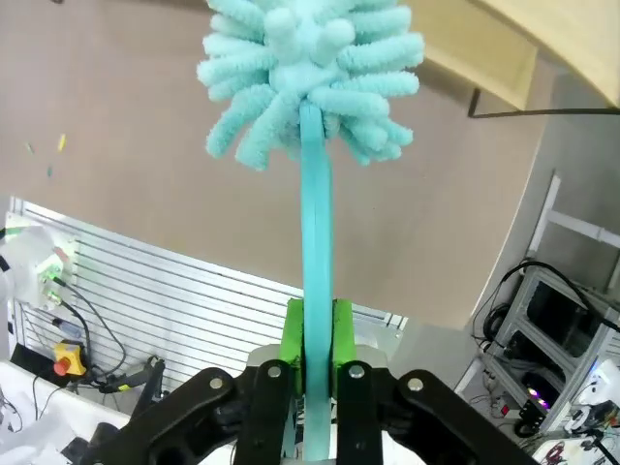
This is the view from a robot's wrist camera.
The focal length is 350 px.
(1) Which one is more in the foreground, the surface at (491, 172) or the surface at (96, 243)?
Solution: Going with the surface at (491, 172).
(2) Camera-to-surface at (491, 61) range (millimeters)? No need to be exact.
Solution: Looks like 380 mm.
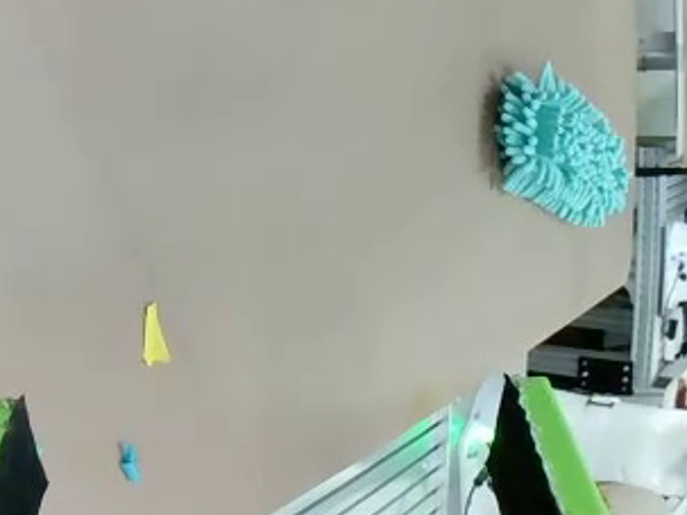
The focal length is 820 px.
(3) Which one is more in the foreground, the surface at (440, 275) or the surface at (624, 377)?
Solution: Going with the surface at (440, 275).
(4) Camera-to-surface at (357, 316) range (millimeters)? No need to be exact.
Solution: Looks like 532 mm.
